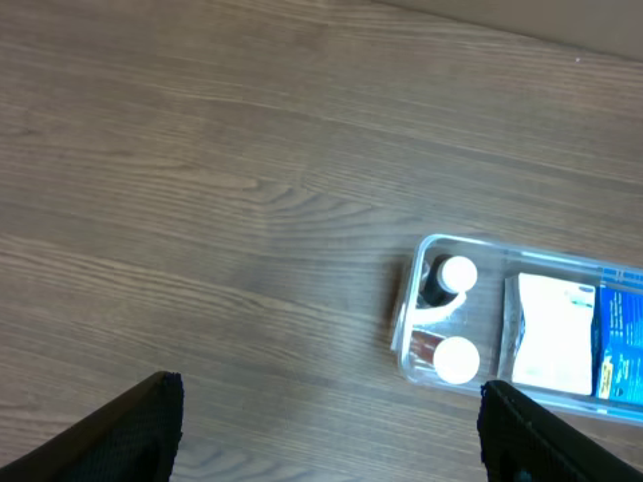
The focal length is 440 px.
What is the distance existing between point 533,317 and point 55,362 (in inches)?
19.34

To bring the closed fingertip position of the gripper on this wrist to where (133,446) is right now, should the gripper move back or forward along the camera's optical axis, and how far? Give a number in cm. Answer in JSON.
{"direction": "back", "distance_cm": 2.1}

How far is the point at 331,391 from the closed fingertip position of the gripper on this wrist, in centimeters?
38.0

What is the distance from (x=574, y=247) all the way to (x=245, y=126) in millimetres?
400

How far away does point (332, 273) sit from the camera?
0.47m

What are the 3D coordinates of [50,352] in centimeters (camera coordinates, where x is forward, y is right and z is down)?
(45.4, -28.1, 11.6)

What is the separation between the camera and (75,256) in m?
0.47

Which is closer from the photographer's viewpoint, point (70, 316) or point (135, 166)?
point (70, 316)

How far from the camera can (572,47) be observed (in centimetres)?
53.1

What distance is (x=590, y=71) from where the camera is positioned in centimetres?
52.6

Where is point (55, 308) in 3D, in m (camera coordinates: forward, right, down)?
(0.461, -0.280, 0.071)

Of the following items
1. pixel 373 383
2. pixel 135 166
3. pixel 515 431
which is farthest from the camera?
pixel 135 166

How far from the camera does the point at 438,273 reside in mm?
368

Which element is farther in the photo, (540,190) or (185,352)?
(540,190)

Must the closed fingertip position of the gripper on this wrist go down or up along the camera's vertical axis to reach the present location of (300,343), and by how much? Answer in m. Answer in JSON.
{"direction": "down", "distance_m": 0.075}

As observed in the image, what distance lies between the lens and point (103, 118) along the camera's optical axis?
49.9 cm

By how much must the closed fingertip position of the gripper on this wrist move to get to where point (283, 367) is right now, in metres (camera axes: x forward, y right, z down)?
(0.362, -0.041, 0.099)

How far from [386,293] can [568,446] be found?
41.2cm

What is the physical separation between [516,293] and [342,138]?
254mm

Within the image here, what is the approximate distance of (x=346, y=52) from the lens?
521 mm

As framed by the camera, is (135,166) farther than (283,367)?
Yes

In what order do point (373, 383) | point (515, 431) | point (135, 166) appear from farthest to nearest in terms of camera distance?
point (135, 166), point (373, 383), point (515, 431)

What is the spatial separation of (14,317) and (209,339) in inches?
8.10

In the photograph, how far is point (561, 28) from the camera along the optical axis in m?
0.51

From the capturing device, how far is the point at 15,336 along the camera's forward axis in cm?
45.5

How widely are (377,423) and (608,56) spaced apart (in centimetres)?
52.3

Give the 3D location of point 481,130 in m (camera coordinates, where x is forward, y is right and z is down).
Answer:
(0.509, 0.189, -0.130)
